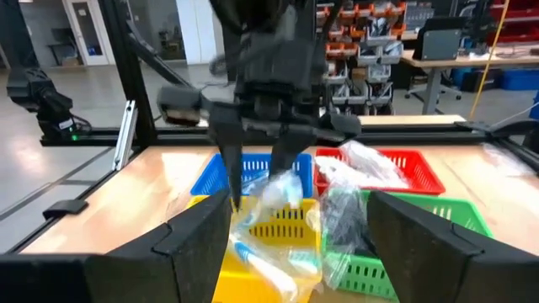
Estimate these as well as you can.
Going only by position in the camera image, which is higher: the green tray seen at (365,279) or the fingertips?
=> the fingertips
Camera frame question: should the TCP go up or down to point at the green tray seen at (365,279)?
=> down
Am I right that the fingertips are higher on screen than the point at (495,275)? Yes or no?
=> yes
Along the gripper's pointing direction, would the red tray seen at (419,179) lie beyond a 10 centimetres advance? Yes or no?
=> yes
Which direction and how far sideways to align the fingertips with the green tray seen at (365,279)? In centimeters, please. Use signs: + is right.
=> +7.4
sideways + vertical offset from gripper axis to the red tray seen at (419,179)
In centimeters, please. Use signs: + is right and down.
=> (+19.1, +10.6)
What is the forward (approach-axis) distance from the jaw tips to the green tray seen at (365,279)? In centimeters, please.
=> 9.0
